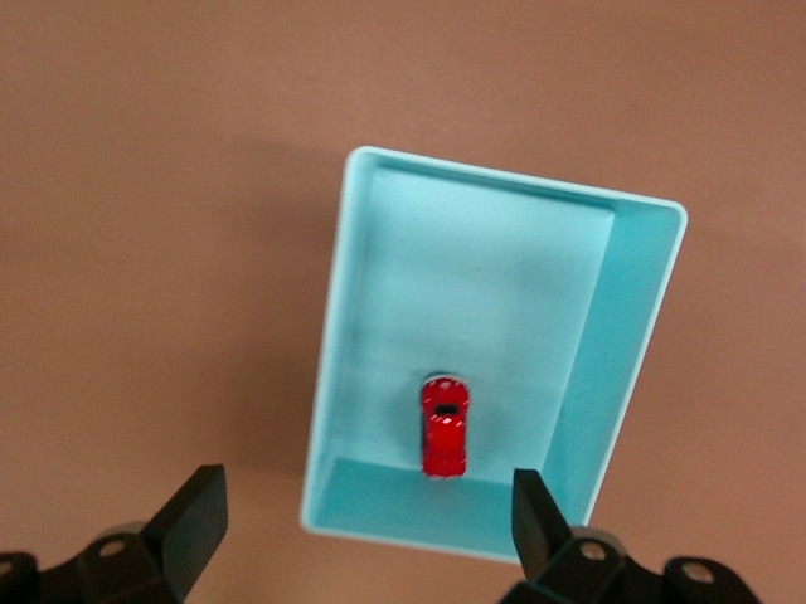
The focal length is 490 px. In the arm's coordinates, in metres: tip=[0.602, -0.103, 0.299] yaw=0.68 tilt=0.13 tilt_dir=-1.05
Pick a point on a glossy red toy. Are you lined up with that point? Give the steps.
Glossy red toy: at (446, 397)
Where the gripper would land: (397, 290)
Gap right in the image ≈ 0.044 m
Gap up in the image ≈ -0.098 m
Image right, in the arm's axes = (cos(yaw), sin(yaw)) = (cos(0.68), sin(0.68)) = (0.778, 0.629)
Image up, in the arm's axes = (-sin(yaw), cos(yaw)) = (-0.629, 0.778)
Move = gap right × image right + gap up × image up = 0.044 × (0.778, 0.629) + (-0.098) × (-0.629, 0.778) = (0.096, -0.049) m
Target = tip + move = (0.602, -0.103) + (0.096, -0.049) = (0.698, -0.152) m
Length of the move = √(0.096² + (-0.049)²) = 0.108 m
Lined up (within 0.02 m)? 0.108 ≥ 0.02, so no
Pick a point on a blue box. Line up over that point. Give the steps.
Blue box: at (516, 283)
Where the gripper would land: (397, 290)
Gap right in the image ≈ 0.110 m
Gap up in the image ≈ 0.005 m
Image right, in the arm's axes = (cos(yaw), sin(yaw)) = (cos(0.68), sin(0.68)) = (0.778, 0.629)
Image up, in the arm's axes = (-sin(yaw), cos(yaw)) = (-0.629, 0.778)
Move = gap right × image right + gap up × image up = 0.110 × (0.778, 0.629) + 0.005 × (-0.629, 0.778) = (0.082, 0.073) m
Target = tip + move = (0.602, -0.103) + (0.082, 0.073) = (0.684, -0.030) m
Length of the move = √(0.082² + 0.073²) = 0.110 m
Lined up already (within 0.02 m)? 0.110 ≥ 0.02, so no
